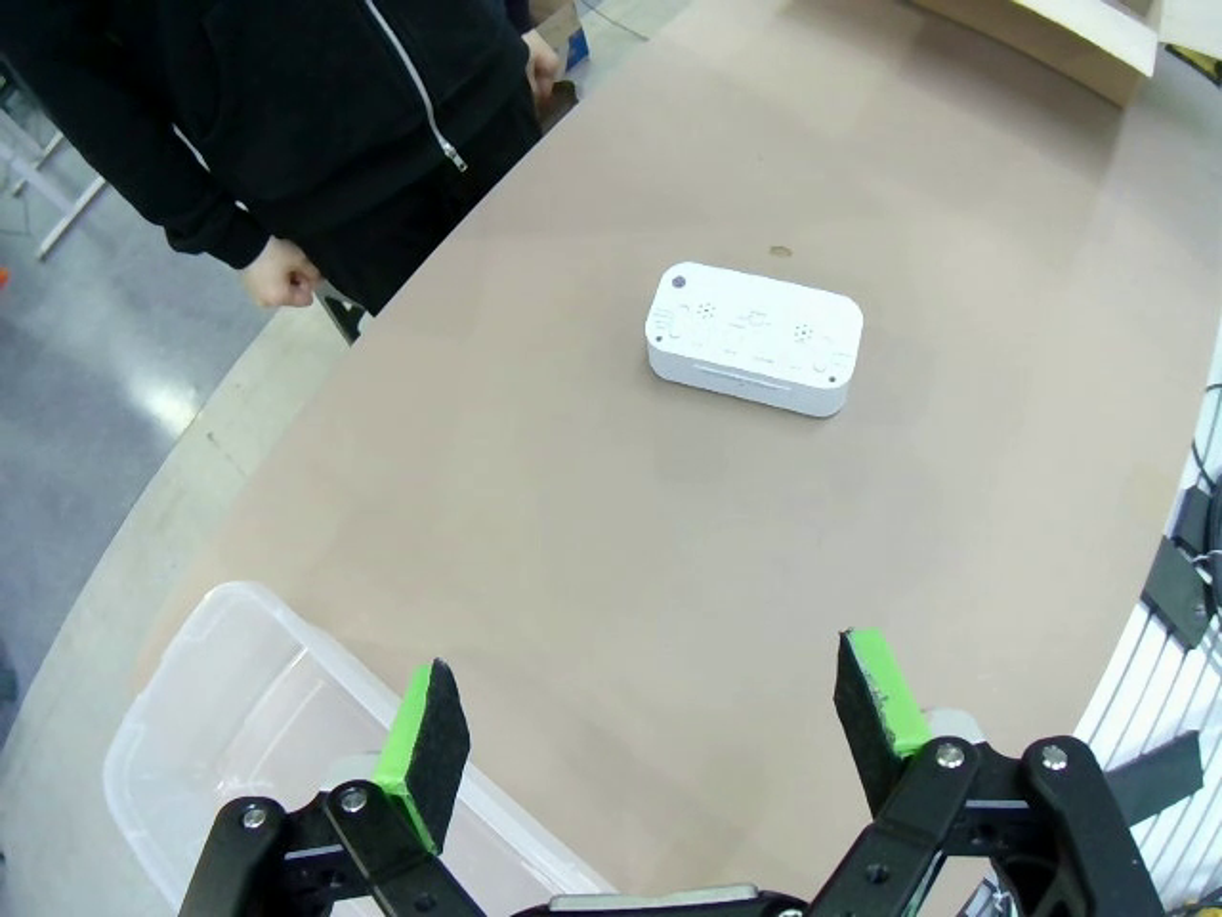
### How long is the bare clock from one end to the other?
approximately 138 millimeters

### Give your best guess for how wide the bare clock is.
approximately 82 millimeters

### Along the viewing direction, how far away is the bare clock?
approximately 423 millimeters

